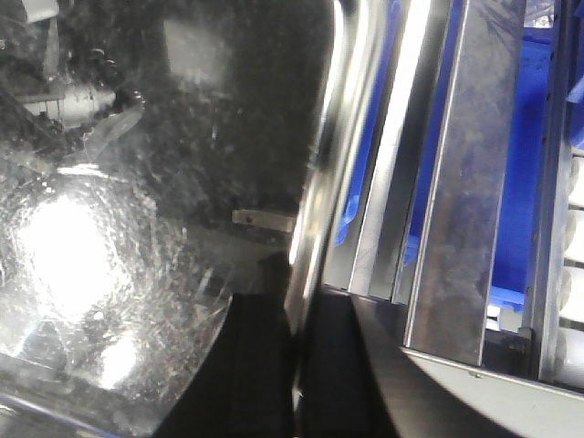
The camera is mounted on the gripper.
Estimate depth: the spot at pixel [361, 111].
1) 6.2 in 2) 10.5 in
1
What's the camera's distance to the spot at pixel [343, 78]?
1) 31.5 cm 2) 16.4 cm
2
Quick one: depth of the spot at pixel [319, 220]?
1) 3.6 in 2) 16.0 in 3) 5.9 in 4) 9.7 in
3
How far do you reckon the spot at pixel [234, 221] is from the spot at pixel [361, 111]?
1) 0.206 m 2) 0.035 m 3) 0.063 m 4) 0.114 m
3
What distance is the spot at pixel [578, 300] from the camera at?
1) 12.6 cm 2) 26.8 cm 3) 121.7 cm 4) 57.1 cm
2
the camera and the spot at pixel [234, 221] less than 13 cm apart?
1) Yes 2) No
2
